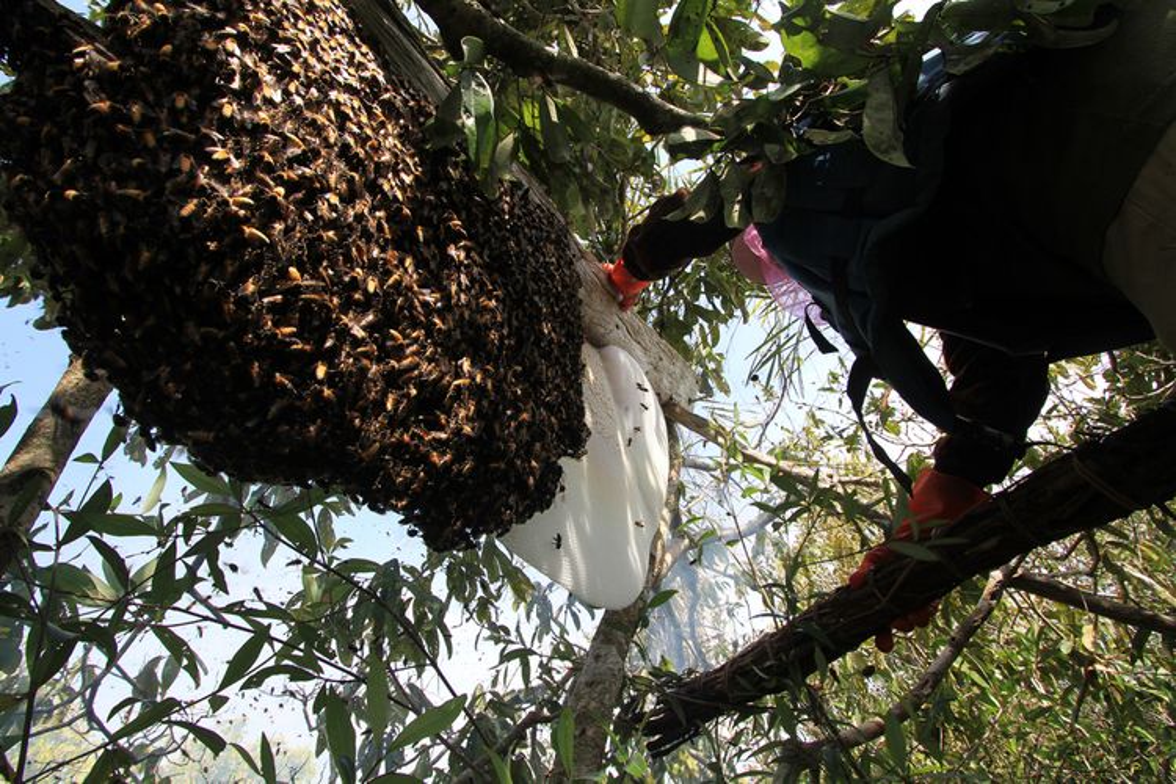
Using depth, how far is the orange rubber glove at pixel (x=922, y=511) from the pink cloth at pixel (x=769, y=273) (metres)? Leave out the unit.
0.45
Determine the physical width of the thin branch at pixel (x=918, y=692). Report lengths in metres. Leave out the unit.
0.03
